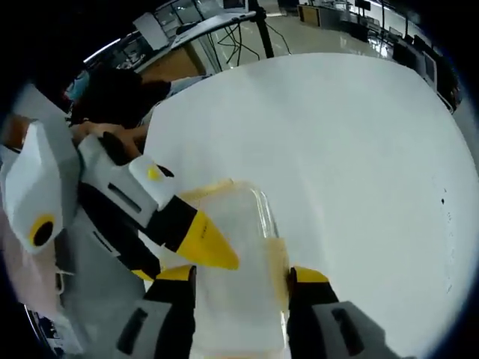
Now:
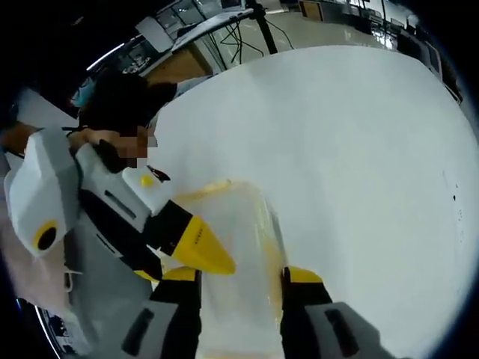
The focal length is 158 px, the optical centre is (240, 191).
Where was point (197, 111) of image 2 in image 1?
[193, 110]
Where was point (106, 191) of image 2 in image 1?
[110, 184]
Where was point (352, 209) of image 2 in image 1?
[345, 210]
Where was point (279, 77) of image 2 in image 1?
[276, 81]
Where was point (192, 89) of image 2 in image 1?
[188, 88]
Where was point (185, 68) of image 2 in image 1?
[179, 67]
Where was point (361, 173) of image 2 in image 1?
[354, 177]
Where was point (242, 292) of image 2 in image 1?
[240, 290]
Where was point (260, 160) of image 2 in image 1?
[257, 161]
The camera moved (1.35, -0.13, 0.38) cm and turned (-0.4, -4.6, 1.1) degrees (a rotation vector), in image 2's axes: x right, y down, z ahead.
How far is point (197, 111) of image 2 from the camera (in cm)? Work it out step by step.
Match in image 1: (193, 110)
Lens distortion: too large to triangulate
Estimated depth ~ 31.6 cm
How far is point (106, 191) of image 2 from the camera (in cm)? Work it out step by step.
Match in image 1: (110, 184)
Lens distortion: too large to triangulate
Estimated depth ~ 6.9 cm
